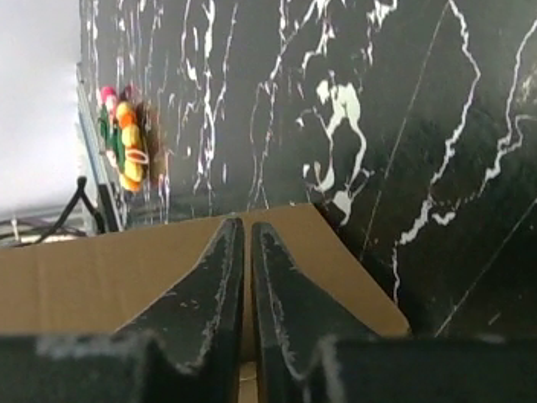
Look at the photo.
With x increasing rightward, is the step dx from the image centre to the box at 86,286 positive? No
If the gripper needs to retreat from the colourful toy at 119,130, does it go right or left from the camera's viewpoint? Right
